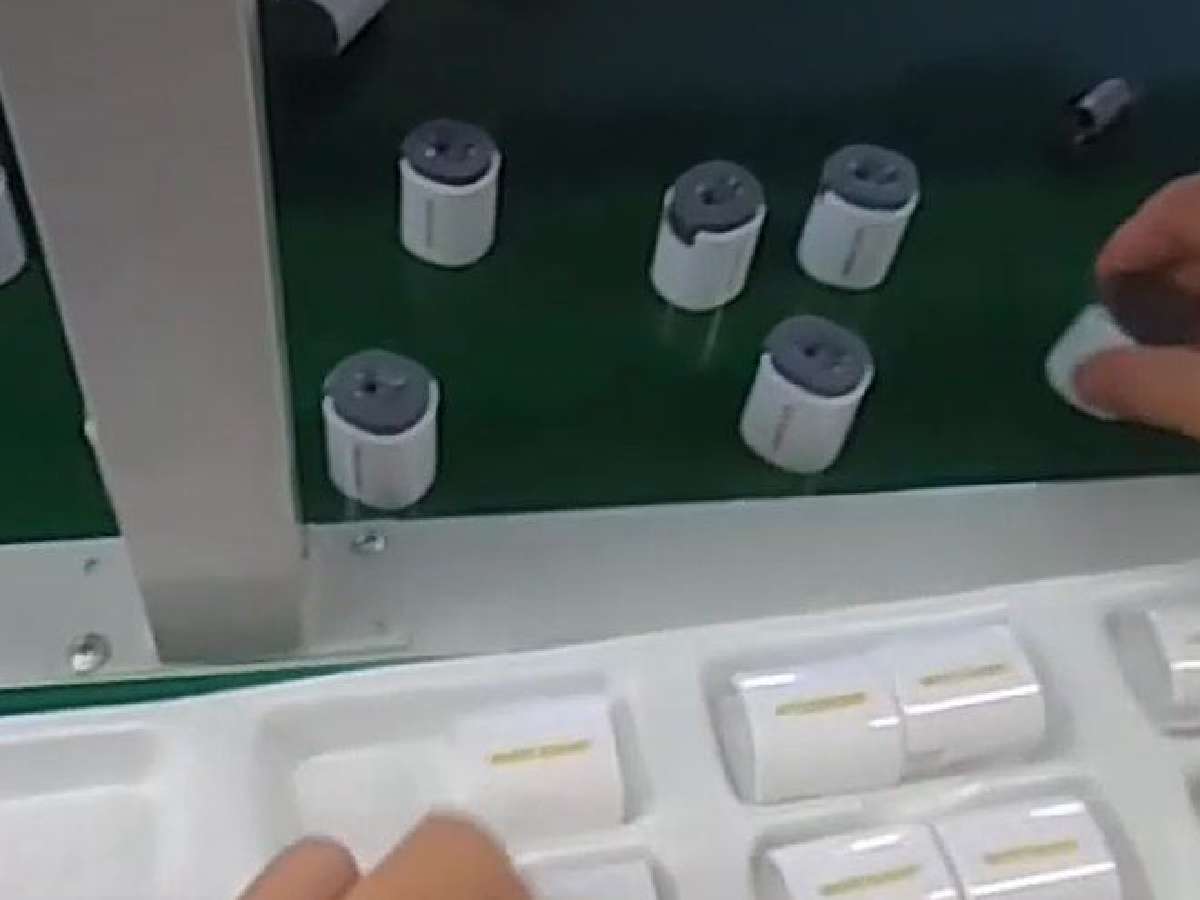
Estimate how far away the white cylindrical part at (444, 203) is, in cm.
46.0
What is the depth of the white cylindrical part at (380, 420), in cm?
39.4
